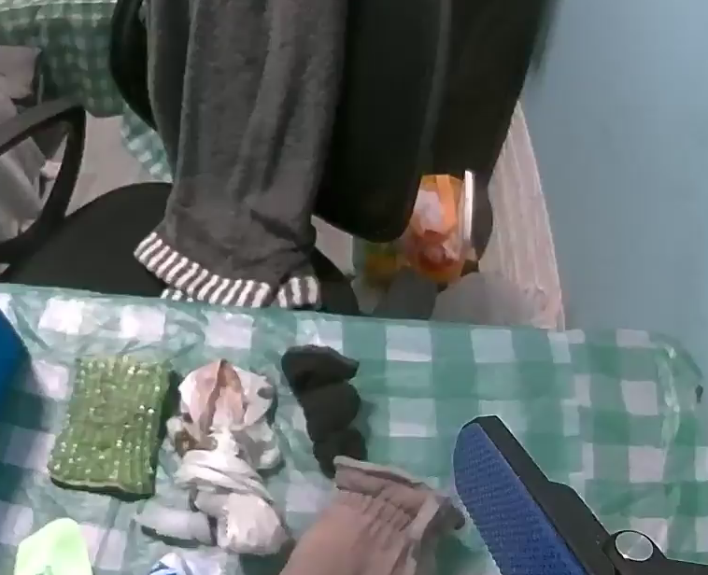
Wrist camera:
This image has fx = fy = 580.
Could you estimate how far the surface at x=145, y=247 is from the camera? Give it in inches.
Roughly 28.9 inches from the viewpoint.

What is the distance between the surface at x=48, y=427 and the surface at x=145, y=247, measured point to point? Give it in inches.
Around 15.7 inches, point to point.

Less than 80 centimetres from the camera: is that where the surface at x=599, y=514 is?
Yes.

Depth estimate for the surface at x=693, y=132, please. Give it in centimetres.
The surface at x=693, y=132 sits about 50.8 centimetres away.

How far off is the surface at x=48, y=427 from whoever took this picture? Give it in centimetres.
The surface at x=48, y=427 sits about 37.3 centimetres away.

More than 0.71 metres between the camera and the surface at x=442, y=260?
Yes.

